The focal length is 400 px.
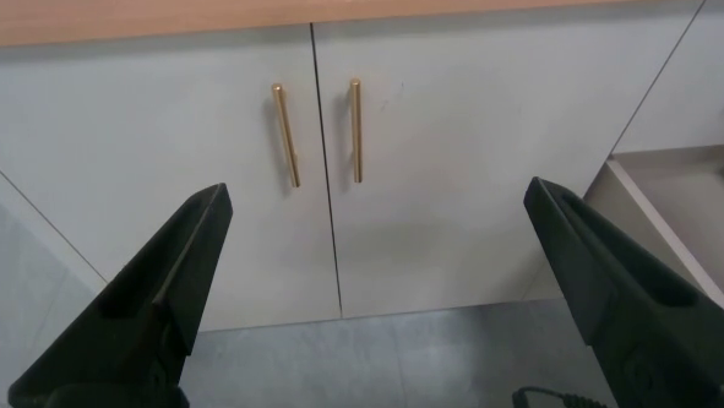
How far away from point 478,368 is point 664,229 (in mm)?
559

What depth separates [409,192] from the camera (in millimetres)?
591

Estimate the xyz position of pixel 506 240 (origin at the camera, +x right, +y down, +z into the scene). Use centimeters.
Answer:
(26.4, 6.7, 72.4)

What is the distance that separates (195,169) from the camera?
501mm

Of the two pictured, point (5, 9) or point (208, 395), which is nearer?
point (5, 9)

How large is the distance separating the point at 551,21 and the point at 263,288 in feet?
2.04

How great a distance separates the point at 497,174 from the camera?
585 millimetres

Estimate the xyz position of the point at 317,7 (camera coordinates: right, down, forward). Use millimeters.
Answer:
(-40, -178, 359)

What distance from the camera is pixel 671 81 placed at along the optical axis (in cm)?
49.4

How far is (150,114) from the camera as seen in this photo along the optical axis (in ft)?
1.41

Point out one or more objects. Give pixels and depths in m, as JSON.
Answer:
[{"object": "cabinet doors", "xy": [450, 170], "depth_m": 0.565}]

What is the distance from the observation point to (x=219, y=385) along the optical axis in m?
0.92

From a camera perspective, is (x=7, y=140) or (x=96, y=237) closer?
(x=7, y=140)

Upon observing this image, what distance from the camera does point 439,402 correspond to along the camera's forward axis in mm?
896

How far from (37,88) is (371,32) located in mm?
345

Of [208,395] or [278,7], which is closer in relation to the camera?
[278,7]

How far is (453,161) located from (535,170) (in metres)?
0.14

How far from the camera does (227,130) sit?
18.19 inches
